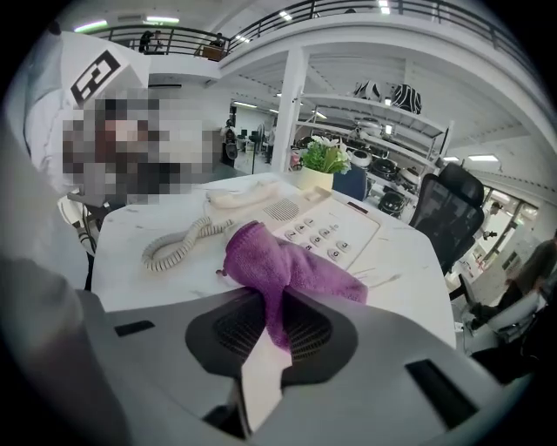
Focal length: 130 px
purple cloth pixel ... (x=284, y=262)
camera depth of the spot at (x=339, y=285) (m) ... 0.1
distance camera to the spot at (x=285, y=165) (m) ... 2.1
